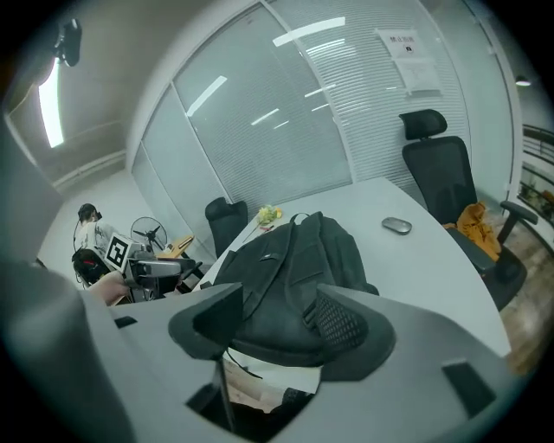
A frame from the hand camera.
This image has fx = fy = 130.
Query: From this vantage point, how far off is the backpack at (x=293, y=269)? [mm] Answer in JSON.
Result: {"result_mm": 232}
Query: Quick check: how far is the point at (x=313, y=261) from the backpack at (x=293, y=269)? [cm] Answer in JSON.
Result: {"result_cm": 3.9}
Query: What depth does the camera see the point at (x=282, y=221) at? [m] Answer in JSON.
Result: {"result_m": 0.770}
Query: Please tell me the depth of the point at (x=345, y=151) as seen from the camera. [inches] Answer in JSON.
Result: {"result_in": 28.9}
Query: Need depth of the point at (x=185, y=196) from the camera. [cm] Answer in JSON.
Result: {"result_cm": 147.3}
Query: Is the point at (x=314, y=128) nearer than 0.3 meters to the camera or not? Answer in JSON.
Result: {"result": false}
